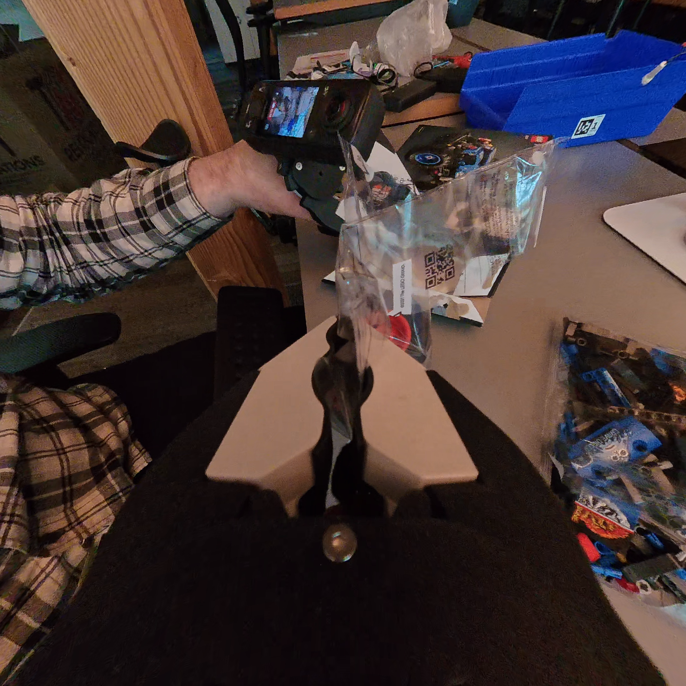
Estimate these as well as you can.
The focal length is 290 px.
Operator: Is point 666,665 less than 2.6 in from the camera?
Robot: Nope.
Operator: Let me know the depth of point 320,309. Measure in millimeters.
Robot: Measured from the camera, point 320,309 is 346 mm away.
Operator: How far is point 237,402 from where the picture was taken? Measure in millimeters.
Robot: From the lens, point 237,402 is about 83 mm away.
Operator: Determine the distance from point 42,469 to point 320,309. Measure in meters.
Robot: Between point 42,469 and point 320,309, the distance is 0.313 m.
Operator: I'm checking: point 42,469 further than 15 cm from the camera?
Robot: Yep.
